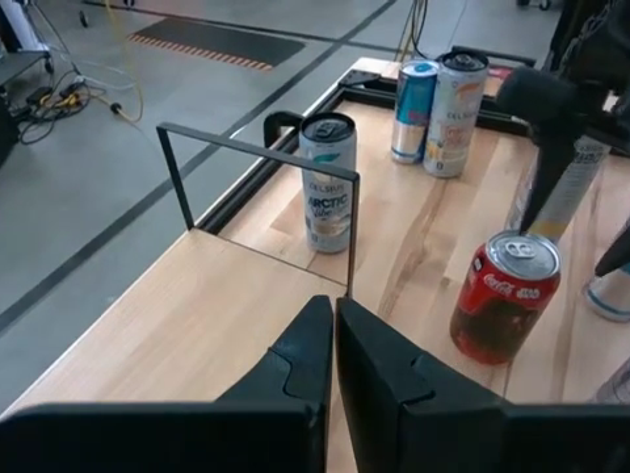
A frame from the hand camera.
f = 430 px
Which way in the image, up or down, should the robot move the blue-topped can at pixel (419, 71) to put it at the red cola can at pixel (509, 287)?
down
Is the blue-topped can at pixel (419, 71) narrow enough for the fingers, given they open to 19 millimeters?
No
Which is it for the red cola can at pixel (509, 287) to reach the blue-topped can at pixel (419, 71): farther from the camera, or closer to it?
farther
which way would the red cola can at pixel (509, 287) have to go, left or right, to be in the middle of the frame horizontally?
left
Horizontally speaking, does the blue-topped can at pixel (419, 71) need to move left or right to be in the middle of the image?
left
